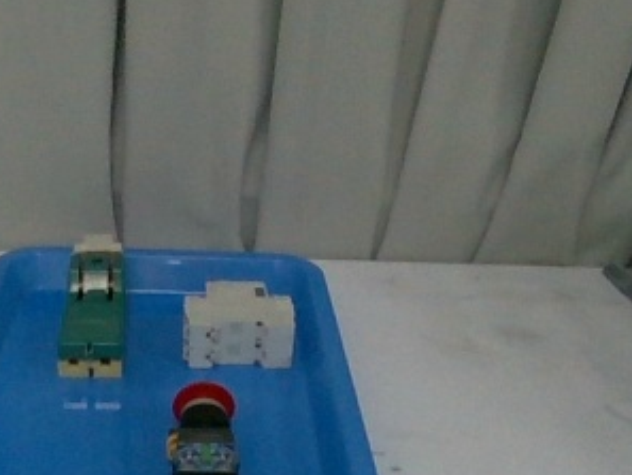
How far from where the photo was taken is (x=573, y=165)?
74.6 cm

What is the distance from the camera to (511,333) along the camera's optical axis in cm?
68.7

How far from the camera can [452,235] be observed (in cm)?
77.7

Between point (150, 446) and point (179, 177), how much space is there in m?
0.28

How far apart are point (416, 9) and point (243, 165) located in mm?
177

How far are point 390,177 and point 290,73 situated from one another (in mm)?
129

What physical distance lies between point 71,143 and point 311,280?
230 mm

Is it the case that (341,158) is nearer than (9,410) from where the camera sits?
No

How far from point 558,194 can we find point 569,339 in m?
0.13

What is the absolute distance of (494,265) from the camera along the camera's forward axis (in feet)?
2.63

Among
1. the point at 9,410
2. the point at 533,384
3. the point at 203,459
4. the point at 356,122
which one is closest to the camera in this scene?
the point at 203,459

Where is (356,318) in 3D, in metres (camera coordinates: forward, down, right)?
(0.683, 0.064, 0.031)

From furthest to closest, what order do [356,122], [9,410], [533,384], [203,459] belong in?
1. [356,122]
2. [533,384]
3. [9,410]
4. [203,459]

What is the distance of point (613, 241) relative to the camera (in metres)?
0.80

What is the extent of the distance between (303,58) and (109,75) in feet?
0.50

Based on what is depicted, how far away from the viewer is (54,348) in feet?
1.95

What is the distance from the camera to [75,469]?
47.8 cm

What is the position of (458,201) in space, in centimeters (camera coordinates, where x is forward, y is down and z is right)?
(75.8, -2.9, 11.8)

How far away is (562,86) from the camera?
71.1cm

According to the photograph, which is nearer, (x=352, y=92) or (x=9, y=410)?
(x=9, y=410)

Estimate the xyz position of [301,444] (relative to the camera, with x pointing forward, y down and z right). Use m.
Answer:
(0.525, 0.128, -0.009)

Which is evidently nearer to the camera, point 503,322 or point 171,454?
point 171,454

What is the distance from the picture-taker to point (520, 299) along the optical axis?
74.4 centimetres
